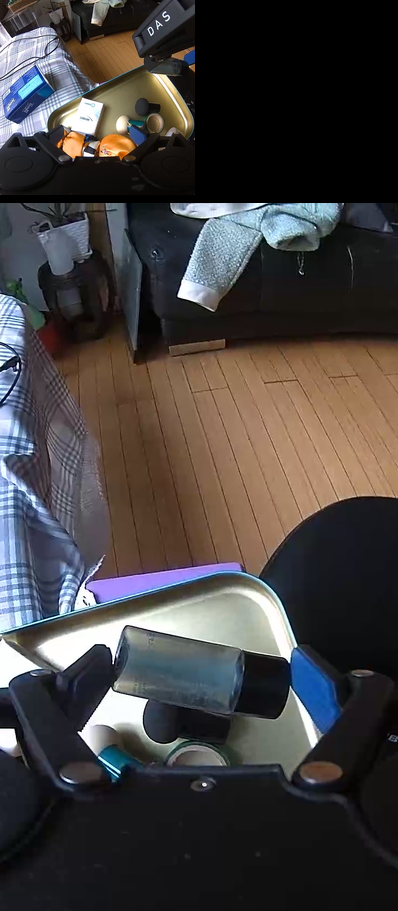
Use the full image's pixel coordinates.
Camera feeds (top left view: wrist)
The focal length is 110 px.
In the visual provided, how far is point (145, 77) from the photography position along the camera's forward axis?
0.869ft

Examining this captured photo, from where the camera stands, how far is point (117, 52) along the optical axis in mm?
895

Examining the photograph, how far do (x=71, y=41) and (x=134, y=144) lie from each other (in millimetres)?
1171

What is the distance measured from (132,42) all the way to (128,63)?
0.988 ft

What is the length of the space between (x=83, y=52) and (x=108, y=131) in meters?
0.87

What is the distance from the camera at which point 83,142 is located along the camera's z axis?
18.6 cm

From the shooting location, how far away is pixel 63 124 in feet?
0.81

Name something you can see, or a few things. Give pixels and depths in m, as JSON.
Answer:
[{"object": "cream-headed sponge applicator", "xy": [123, 124], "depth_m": 0.202}, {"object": "tape roll", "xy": [155, 122], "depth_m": 0.215}, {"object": "tray", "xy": [125, 90], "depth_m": 0.260}]

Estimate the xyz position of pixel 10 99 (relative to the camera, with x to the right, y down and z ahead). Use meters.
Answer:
(-0.239, 0.005, 0.240)

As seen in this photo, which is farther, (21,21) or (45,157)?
(21,21)

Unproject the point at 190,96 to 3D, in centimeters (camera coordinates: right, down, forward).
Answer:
(36.2, -0.4, 32.3)

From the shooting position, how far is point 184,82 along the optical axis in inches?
14.97

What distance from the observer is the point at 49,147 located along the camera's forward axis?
0.225 feet

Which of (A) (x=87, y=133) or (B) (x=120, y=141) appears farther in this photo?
(A) (x=87, y=133)

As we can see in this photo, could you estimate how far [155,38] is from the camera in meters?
0.05

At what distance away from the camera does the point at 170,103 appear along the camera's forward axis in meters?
0.23

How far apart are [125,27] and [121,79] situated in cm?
102.1

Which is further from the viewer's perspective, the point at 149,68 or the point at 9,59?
the point at 9,59
